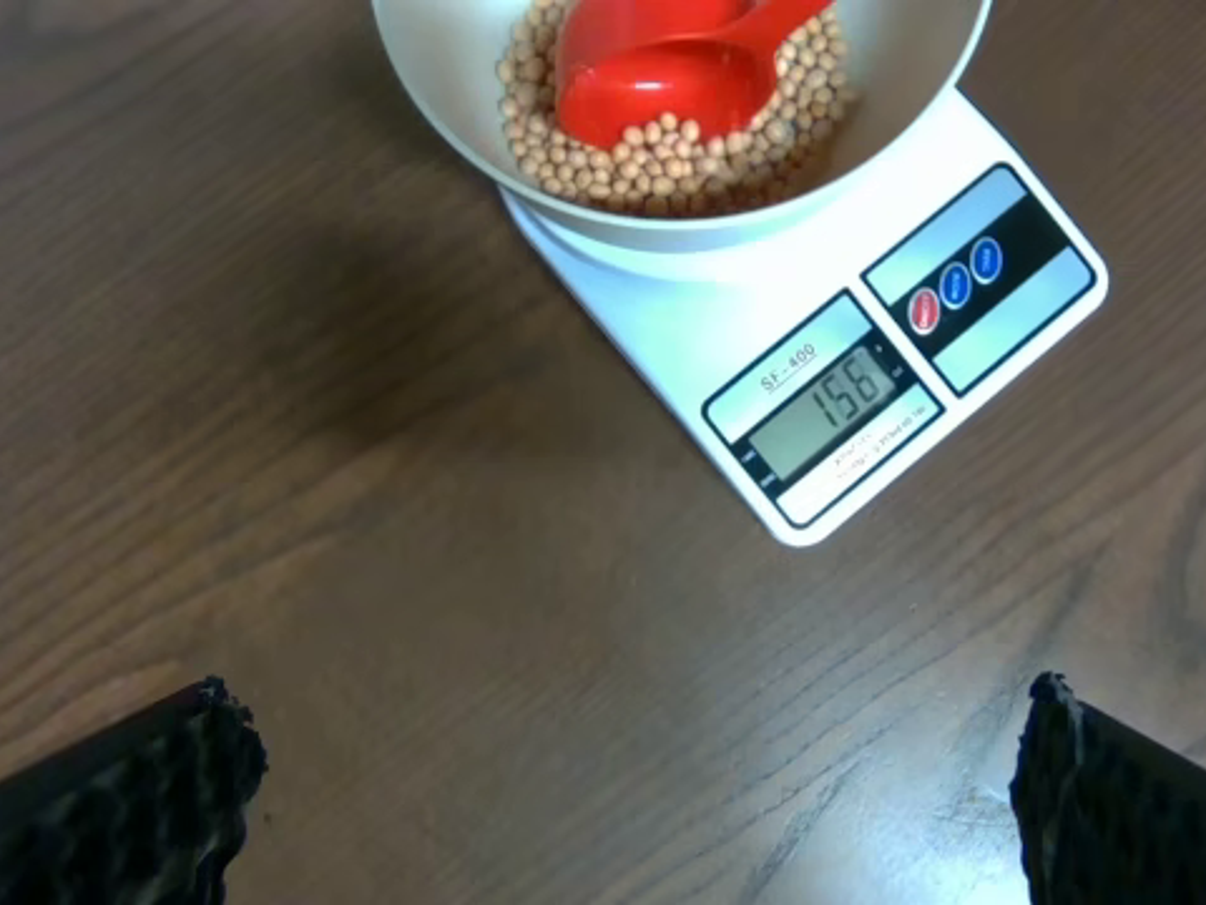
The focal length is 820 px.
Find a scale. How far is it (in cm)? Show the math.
Position in the image: (822, 340)
Opposite edges: (647, 380), (973, 108)
Span in the image = √((973 - 647)² + (380 - 108)²) = 425 px
Physical span ≈ 15.4 cm
Distance = focal length · physical span / span in the image = 820 · 15.4 / 425 = 29.7 cm
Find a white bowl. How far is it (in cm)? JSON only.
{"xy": [466, 38], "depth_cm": 26.3}
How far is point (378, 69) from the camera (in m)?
0.33
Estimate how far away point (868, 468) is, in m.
0.29
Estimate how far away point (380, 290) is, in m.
0.31
